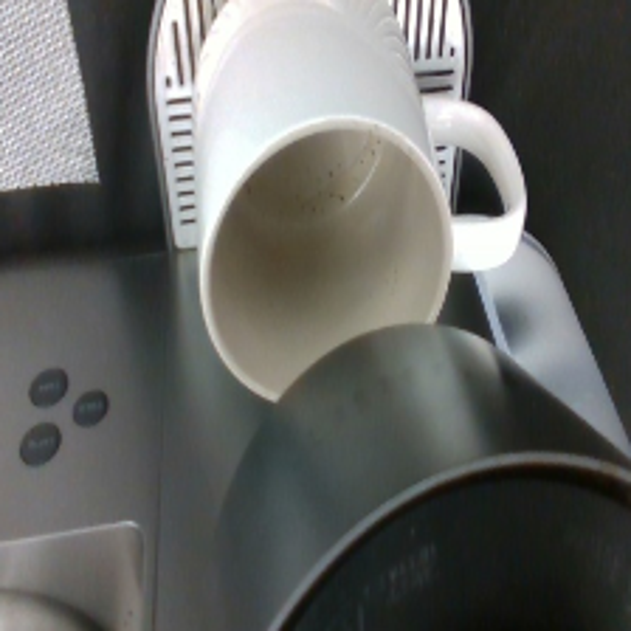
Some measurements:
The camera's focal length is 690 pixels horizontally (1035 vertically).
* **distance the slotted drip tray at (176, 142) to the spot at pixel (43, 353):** 88mm.
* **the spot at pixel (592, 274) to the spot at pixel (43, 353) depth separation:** 107mm.
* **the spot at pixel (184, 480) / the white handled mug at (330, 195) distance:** 119mm.
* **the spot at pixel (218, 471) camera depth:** 279mm.
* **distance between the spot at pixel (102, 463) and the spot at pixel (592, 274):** 296mm.
